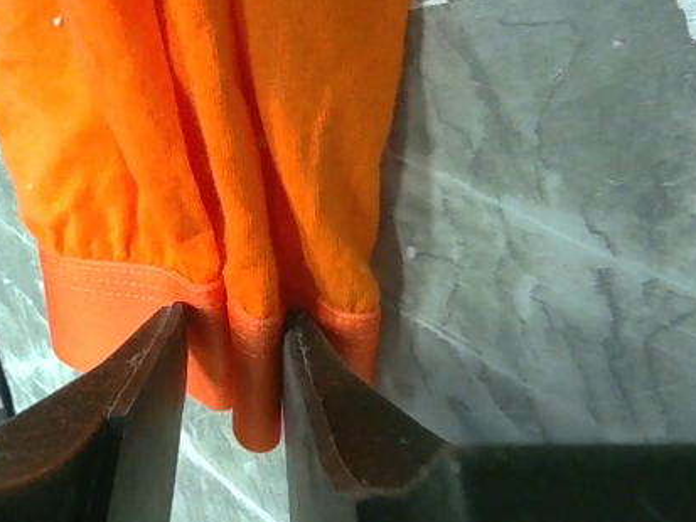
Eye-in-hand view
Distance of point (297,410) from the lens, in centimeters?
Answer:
about 10.2 cm
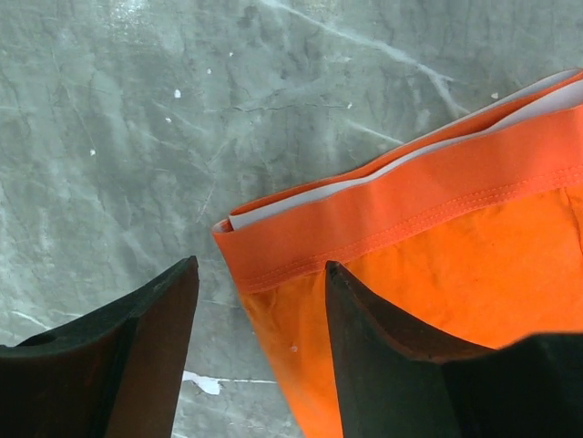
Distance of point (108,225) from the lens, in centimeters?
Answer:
about 17.5 cm
